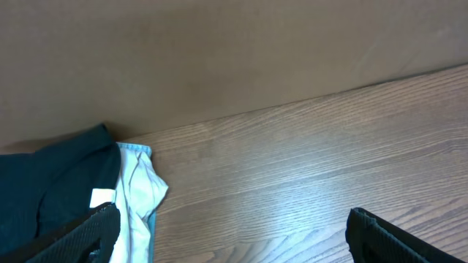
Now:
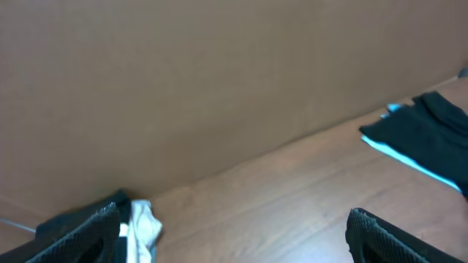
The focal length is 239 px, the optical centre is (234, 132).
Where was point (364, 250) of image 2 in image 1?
on the gripper
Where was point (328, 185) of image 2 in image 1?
[421, 164]
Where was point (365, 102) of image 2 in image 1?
out of view
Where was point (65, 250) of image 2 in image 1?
on the gripper
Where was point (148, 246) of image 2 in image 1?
[145, 218]
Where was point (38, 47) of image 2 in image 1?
out of view
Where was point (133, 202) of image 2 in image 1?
[123, 148]
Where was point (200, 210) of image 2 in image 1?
[224, 166]
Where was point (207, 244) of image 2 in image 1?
[231, 220]
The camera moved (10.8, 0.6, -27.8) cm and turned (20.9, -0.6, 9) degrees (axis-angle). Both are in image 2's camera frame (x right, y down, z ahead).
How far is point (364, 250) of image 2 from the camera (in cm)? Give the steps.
In image 1: it moves with the camera, so can't triangulate
Depth ≈ 8.3 cm
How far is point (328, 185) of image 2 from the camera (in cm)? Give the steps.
In image 1: (421, 164)
Lens distortion: small
With the camera's turn undone = (421, 164) rotated by (-20.9, 0.6, -9) degrees = (455, 227)
Disparity in x = 455 - 328 = 127 px
Pixels from centre = 455 - 234 = 221 px
Depth = (focal length * move right - pixels from centre * move ahead) / disparity = (239 * 10.8 - 221 * (-27.8)) / 127 = (2581.2 - (-6143.8)) / 127 = 8725 / 127 = 68.7 cm
